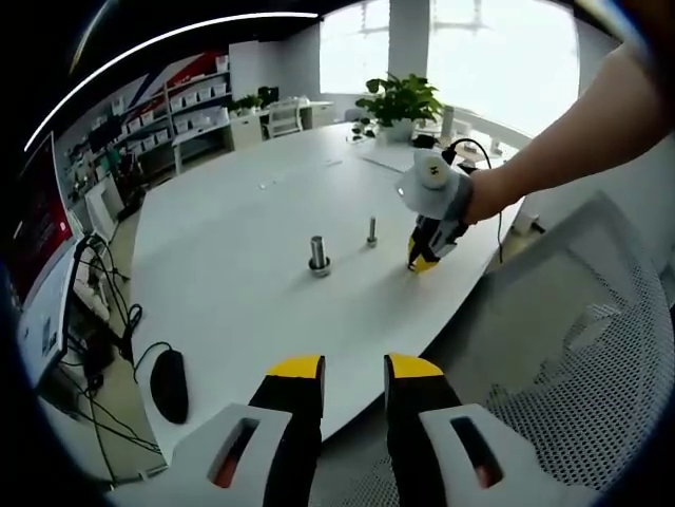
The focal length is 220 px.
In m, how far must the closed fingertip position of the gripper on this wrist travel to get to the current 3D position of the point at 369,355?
0.161

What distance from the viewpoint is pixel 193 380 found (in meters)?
0.215

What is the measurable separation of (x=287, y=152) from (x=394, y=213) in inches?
23.95

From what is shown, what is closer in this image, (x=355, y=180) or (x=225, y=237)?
(x=225, y=237)

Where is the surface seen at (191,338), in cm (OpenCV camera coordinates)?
(-24.2, 12.7, 26.2)

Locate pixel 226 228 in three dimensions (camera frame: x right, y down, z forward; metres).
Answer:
(-0.284, -0.062, 0.457)

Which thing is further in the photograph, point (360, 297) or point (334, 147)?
point (334, 147)

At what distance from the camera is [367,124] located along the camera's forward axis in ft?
2.897

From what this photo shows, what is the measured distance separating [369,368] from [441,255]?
18.3 cm

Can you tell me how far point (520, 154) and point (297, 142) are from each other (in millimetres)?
1001

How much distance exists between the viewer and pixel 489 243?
16.54 inches

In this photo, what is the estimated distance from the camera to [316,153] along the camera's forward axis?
0.815 meters

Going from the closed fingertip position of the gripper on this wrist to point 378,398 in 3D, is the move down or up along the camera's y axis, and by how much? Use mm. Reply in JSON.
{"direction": "down", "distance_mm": 118}

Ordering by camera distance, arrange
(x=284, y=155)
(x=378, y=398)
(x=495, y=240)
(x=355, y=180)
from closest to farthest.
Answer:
(x=378, y=398)
(x=495, y=240)
(x=355, y=180)
(x=284, y=155)

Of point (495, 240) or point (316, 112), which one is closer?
point (495, 240)

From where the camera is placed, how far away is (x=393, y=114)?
84.5cm

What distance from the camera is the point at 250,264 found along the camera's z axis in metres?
0.377

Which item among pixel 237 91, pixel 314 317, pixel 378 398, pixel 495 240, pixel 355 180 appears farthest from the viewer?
pixel 237 91

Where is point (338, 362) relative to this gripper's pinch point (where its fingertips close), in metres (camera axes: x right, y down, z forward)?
(-0.011, 0.084, 0.132)

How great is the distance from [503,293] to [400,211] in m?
0.294

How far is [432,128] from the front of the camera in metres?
1.122

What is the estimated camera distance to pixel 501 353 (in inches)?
8.61

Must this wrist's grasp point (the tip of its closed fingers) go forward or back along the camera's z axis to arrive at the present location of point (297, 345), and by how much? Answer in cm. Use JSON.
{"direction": "forward", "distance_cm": 14.8}

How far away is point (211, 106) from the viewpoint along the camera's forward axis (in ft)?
11.705

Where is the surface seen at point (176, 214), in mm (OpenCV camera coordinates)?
(-522, -123, 517)

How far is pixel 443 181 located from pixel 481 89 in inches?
94.22

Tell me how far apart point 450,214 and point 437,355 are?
0.182 meters
